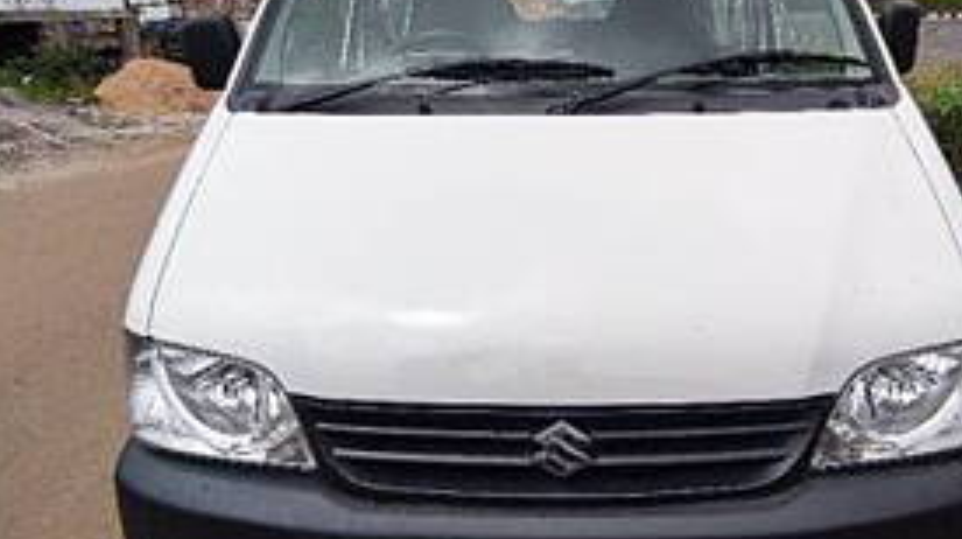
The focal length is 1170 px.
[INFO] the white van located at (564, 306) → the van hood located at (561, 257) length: 11 cm
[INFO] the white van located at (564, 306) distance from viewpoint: 186 cm
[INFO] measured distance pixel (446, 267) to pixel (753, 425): 56 cm
